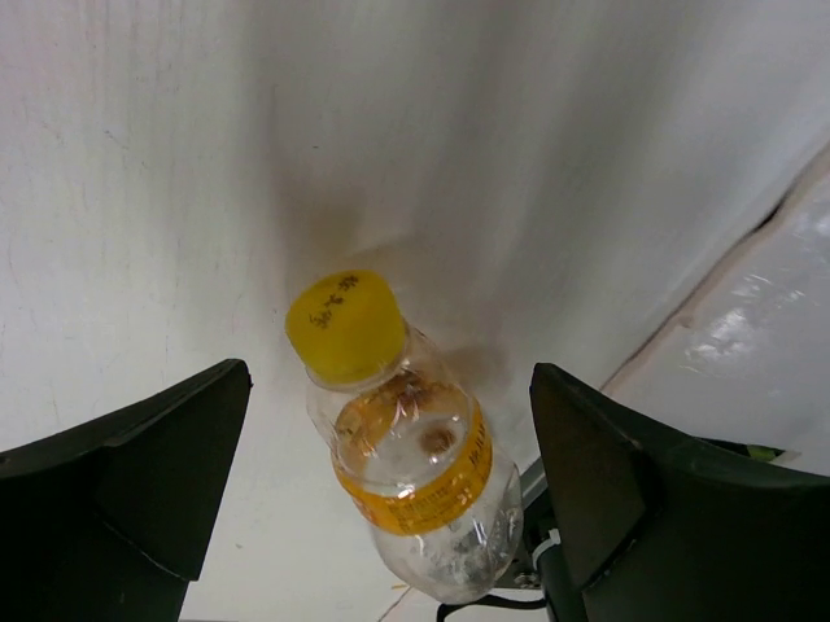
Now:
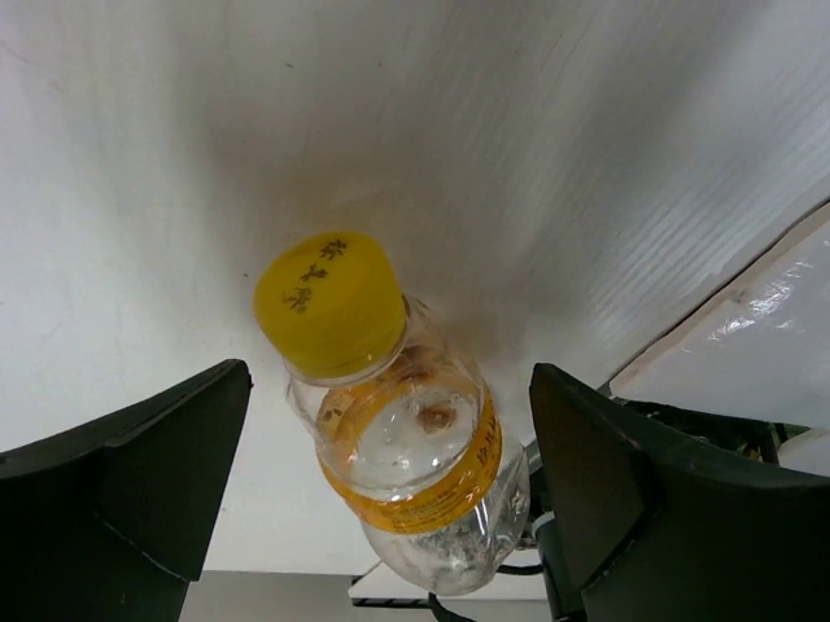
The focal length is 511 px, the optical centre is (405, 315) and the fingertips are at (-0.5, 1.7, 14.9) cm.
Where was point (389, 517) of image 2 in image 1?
[395, 514]
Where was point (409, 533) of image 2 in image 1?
[413, 532]
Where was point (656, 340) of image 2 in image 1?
[624, 364]
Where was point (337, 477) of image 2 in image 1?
[350, 476]
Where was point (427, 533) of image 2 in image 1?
[429, 533]
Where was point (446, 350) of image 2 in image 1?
[441, 368]
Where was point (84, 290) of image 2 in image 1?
[142, 326]
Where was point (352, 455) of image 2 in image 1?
[363, 452]
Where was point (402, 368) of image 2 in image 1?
[405, 380]
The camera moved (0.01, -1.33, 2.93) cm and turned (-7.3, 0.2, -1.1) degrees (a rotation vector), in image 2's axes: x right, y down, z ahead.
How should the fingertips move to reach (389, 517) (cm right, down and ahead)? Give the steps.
Match in image 1: (395, 514)
Lens distortion: small
Corrected for the turn = (395, 514) rotated by (7.3, -0.2, 1.1) degrees = (391, 442)
Parallax in y = 442 − 517 = -75 px
Pixels from centre = 442 − 315 = 127 px
Depth = (focal length × move down − pixels from centre × move ahead) / parallax = (511 × (-1.33) − 127 × 2.93) / (-75) = (-679.63 − 372.11) / (-75) = -1051.74 / (-75) = 14.0 cm
Right of the camera = (x − centre x) × depth / focal length = (389 − 405) × 14.0 / 511 = -0.4 cm
Down from the camera = (y − centre y) × depth / focal length = (517 − 315) × 14.0 / 511 = 5.5 cm
From the fingertips = (right, down, depth) − fingertips = (-0.4, 5.5, 14.0) − (-0.5, 1.7, 14.9) = (0.1, 3.8, -0.9) cm
Between the fingers? maybe
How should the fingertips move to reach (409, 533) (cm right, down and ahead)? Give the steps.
Match in image 1: (413, 532)
Lens distortion: small
Corrected for the turn = (413, 532) rotated by (7.3, -0.2, 1.1) degrees = (408, 459)
Parallax in y = 459 − 533 = -74 px
Pixels from centre = 459 − 315 = 144 px
Depth = (focal length × move down − pixels from centre × move ahead) / parallax = (511 × (-1.33) − 144 × 2.93) / (-74) = (-679.63 − 421.92) / (-74) = -1101.55 / (-74) = 14.9 cm
Right of the camera = (x − centre x) × depth / focal length = (409 − 405) × 14.9 / 511 = 0.1 cm
Down from the camera = (y − centre y) × depth / focal length = (533 − 315) × 14.9 / 511 = 6.4 cm
From the fingertips = (right, down, depth) − fingertips = (0.1, 6.4, 14.9) − (-0.5, 1.7, 14.9) = (0.6, 4.7, 0.0) cm
Between the fingers? no
